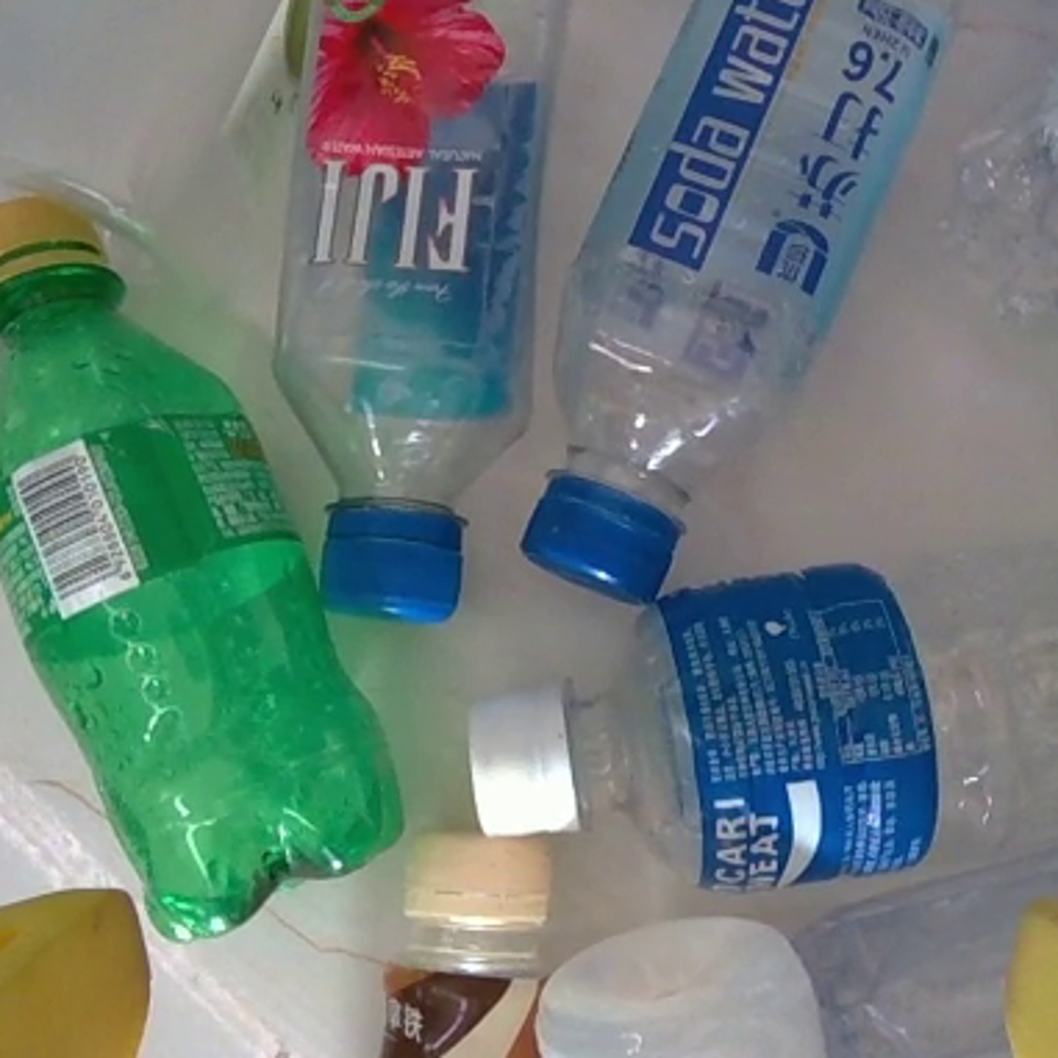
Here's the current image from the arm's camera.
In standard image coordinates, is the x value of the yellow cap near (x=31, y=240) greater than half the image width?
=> no
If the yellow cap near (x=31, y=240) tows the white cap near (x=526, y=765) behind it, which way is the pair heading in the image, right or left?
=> left
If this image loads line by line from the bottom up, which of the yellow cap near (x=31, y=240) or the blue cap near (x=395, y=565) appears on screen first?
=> the blue cap
